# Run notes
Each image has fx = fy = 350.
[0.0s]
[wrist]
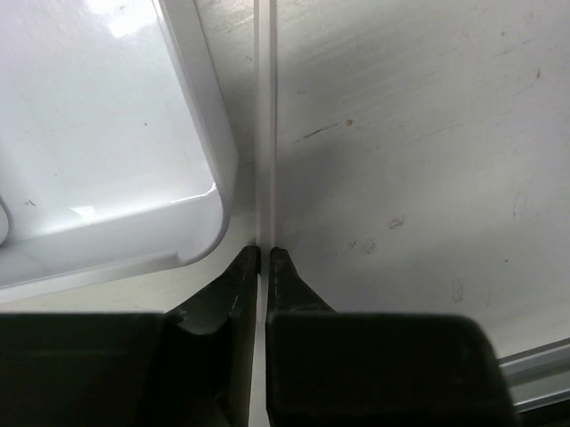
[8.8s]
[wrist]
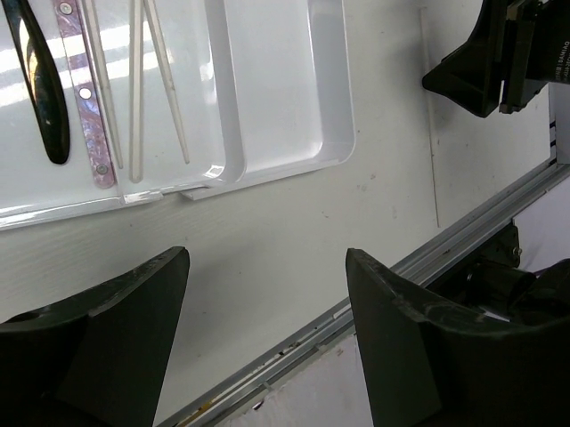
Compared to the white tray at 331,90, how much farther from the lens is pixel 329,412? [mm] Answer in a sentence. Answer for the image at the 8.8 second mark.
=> From the viewpoint, pixel 329,412 is farther than the white tray at 331,90 by approximately 92 millimeters.
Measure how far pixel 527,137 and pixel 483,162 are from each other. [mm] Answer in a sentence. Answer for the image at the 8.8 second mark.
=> Going straight from pixel 527,137 to pixel 483,162 covers 98 millimeters.
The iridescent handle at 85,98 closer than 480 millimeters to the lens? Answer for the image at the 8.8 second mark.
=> yes
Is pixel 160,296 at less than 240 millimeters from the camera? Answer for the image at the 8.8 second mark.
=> yes
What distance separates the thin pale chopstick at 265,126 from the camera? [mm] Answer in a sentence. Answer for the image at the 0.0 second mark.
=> Looking through the camera, the thin pale chopstick at 265,126 is about 125 millimeters away.
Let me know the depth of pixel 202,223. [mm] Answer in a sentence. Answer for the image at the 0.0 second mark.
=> Along the camera's viewing axis, pixel 202,223 is 113 millimeters out.
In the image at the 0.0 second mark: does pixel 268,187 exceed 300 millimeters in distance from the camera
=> no
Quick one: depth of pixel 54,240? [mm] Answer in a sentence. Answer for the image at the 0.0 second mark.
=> The depth at pixel 54,240 is 133 millimeters.
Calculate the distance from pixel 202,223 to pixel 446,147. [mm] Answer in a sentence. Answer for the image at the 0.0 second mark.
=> A straight line from pixel 202,223 to pixel 446,147 would be 94 millimeters long.
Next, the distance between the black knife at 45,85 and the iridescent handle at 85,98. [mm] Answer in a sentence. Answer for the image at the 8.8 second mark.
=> The distance from the black knife at 45,85 to the iridescent handle at 85,98 is 21 millimeters.
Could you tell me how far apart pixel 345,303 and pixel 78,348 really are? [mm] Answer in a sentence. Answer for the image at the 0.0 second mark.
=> The real-world distance between pixel 345,303 and pixel 78,348 is approximately 144 millimeters.
